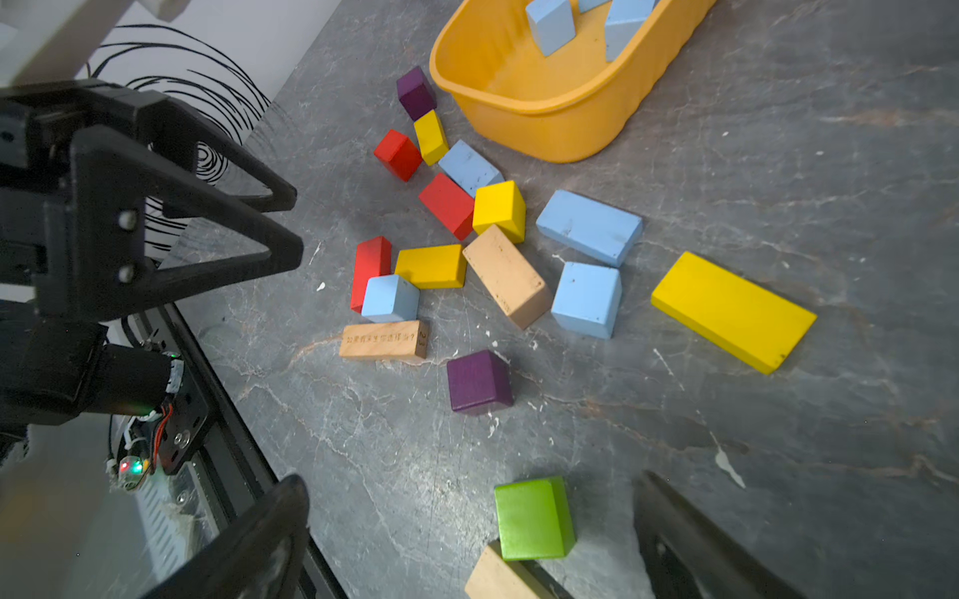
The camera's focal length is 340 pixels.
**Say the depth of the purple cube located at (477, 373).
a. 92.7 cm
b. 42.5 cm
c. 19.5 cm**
c

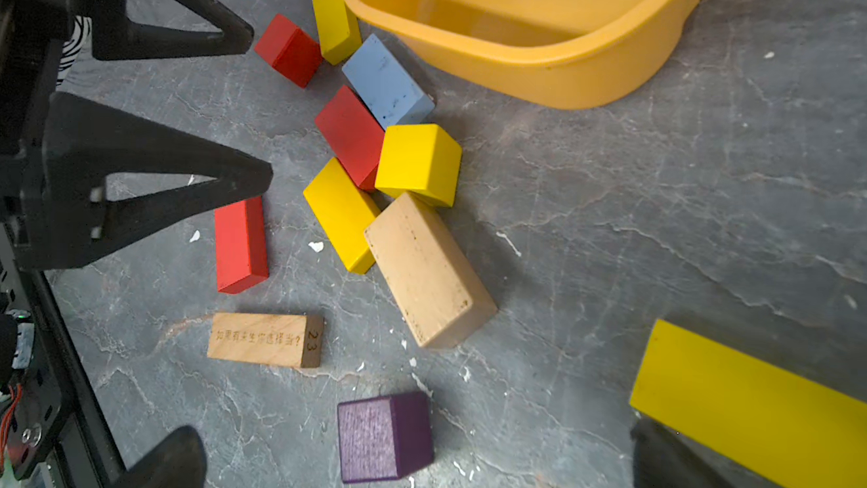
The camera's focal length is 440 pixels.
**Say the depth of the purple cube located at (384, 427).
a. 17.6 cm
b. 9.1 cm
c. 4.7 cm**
a

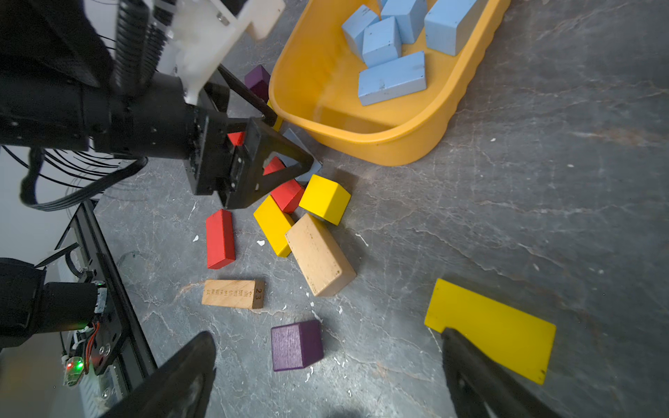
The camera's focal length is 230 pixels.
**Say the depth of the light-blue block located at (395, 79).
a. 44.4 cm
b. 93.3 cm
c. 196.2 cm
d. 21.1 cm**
d

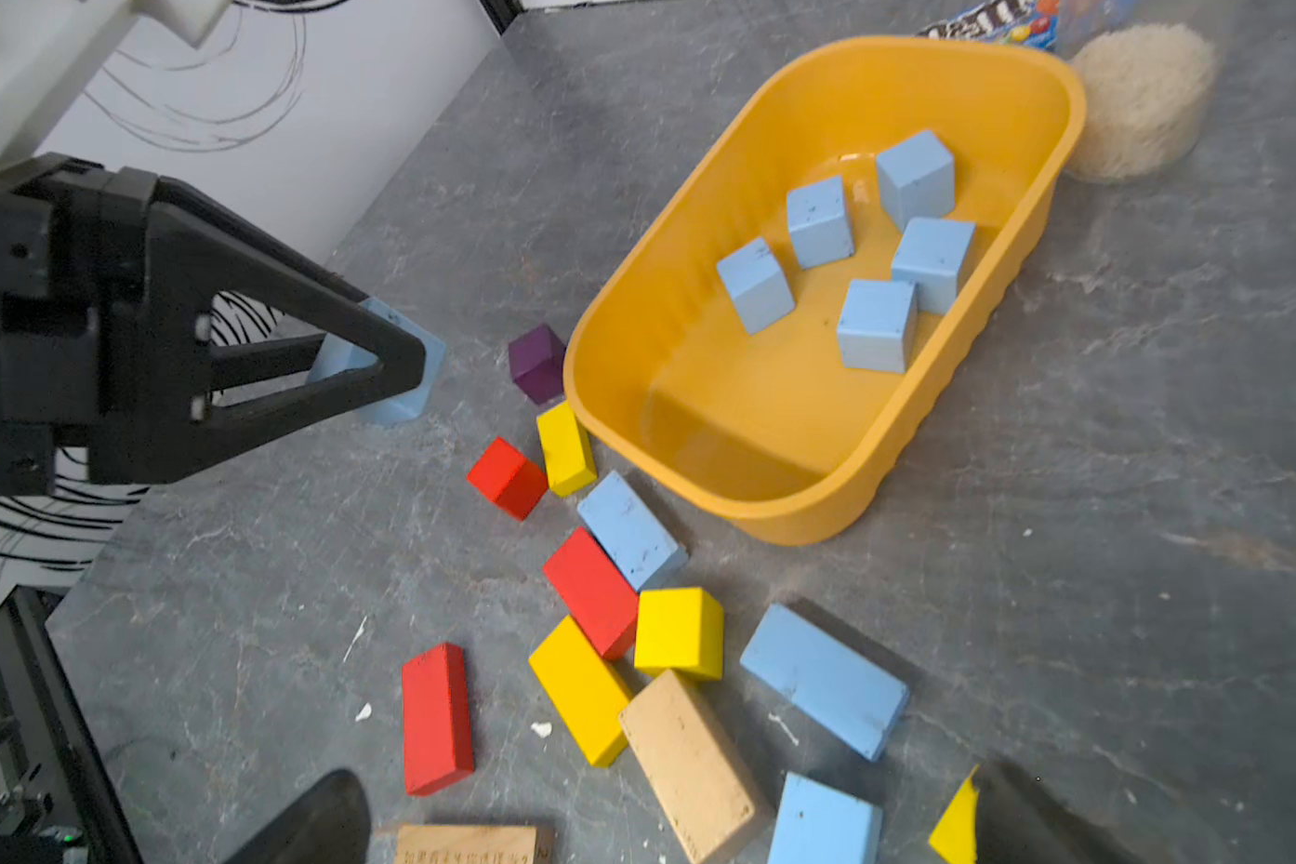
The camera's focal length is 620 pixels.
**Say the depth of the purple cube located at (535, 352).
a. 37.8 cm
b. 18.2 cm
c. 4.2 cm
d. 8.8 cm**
a

